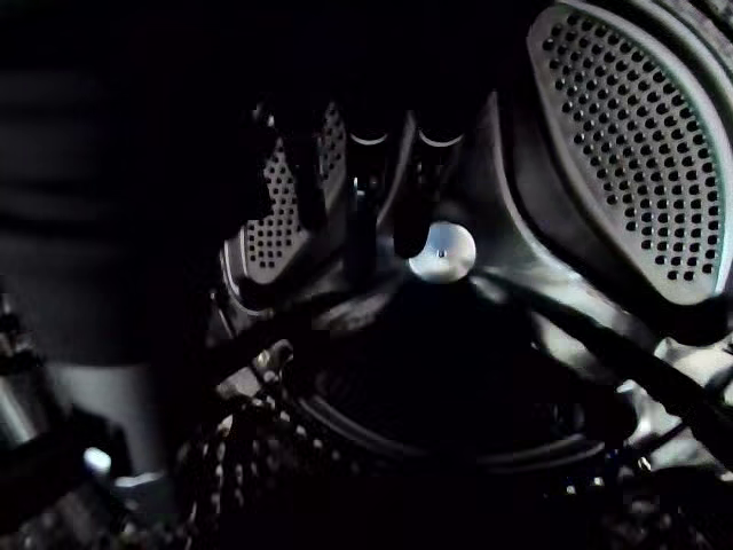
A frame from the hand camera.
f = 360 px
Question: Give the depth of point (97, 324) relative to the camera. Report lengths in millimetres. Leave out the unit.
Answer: 63

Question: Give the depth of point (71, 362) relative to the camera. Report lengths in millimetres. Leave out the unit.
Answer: 67

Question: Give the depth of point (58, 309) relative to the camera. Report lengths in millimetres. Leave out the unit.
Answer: 61

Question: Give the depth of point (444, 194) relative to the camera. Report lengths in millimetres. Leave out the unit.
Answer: 176

